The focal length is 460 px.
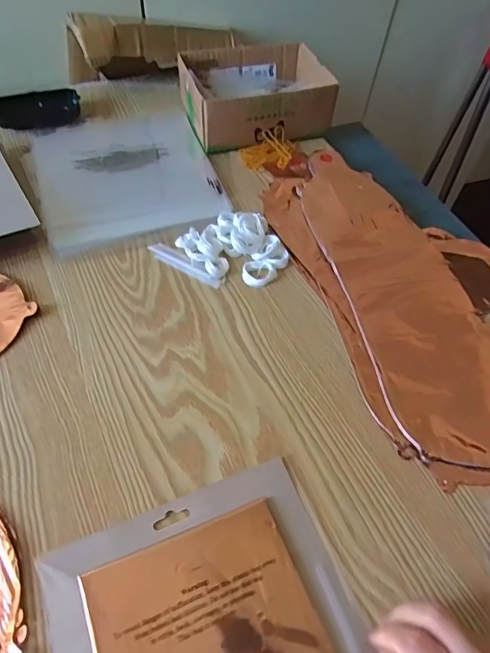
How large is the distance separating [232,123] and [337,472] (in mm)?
441

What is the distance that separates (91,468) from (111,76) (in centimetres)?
61.0

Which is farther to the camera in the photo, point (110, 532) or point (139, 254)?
point (139, 254)

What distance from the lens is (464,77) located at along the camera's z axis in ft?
3.70

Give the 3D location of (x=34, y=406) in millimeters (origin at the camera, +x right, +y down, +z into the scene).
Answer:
(-181, 69, 398)

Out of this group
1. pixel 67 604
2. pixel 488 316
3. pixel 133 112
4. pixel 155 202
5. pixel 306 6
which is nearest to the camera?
pixel 67 604

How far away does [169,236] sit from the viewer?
52.2 centimetres

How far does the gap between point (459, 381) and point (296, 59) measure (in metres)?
0.52

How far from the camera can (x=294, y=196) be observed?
0.56 m

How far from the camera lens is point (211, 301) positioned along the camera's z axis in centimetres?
47.2

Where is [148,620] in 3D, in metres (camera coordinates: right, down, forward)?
(-0.065, 0.196, 0.308)

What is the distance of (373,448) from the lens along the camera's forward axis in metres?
0.39

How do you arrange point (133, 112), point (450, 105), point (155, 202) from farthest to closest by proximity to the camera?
point (450, 105)
point (133, 112)
point (155, 202)

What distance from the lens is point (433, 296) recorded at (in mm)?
486

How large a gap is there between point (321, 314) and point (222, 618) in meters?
0.28

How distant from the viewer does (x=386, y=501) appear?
1.205ft

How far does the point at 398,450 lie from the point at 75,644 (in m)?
0.28

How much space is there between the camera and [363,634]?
30.9cm

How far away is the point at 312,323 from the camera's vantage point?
1.518 ft

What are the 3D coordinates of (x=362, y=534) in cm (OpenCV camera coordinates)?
(9.0, 15.8, 35.1)

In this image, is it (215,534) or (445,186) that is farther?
(445,186)

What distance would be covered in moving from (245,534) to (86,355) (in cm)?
21.3

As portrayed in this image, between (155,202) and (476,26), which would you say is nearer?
(155,202)
